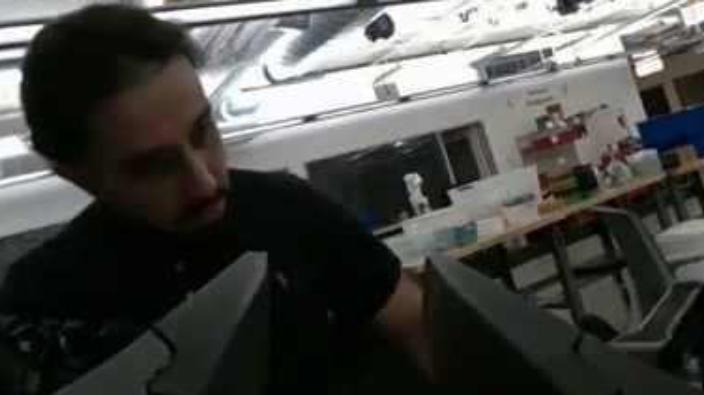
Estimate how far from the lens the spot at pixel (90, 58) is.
About 53.6 cm.
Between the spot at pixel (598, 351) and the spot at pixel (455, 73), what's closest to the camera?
The spot at pixel (598, 351).
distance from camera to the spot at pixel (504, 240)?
About 374.6 cm.
